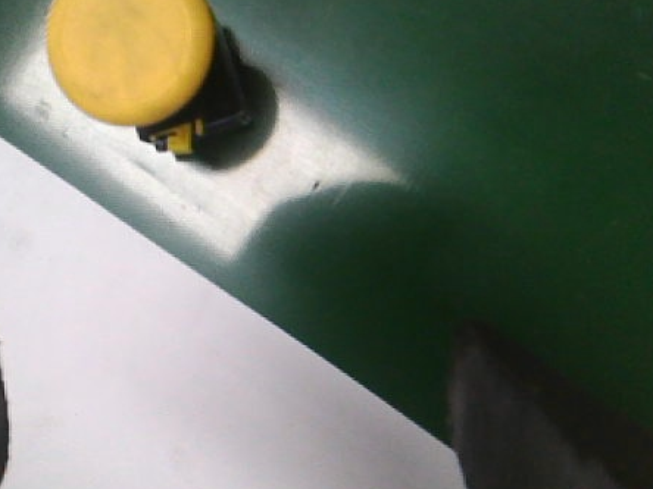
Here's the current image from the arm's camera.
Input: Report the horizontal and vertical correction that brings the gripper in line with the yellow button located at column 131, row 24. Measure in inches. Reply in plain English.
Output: In its own frame, the gripper should go toward the yellow button located at column 131, row 24 by 0.9 inches to the left and 1.9 inches up.
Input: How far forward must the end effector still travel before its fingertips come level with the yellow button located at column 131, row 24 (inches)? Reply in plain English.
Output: The forward offset of the yellow button located at column 131, row 24 from the gripper's fingertips along the gripper's pointing direction is 2.6 inches.
